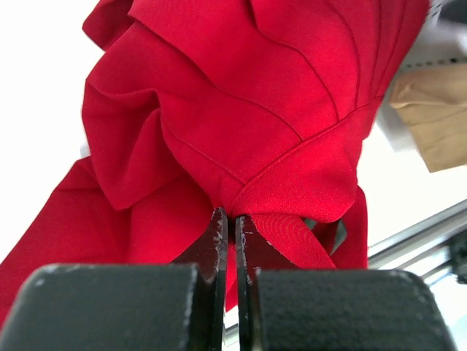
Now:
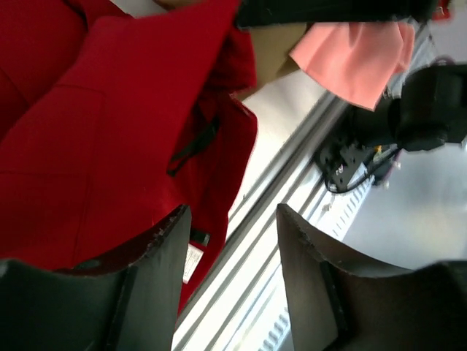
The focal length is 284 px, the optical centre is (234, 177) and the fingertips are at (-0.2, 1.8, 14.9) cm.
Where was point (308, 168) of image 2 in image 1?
[440, 247]
